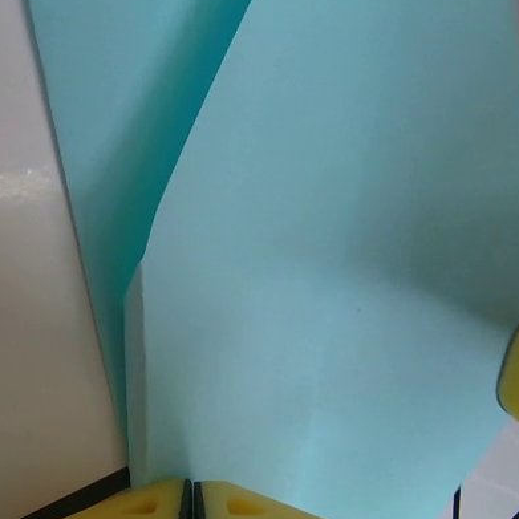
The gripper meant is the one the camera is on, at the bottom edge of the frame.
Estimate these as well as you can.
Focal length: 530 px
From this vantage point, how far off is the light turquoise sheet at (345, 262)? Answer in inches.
~3.9 inches
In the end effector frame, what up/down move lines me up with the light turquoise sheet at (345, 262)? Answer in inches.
up: 1.4 inches
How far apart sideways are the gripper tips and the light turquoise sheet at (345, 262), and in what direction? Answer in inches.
right: 1.1 inches
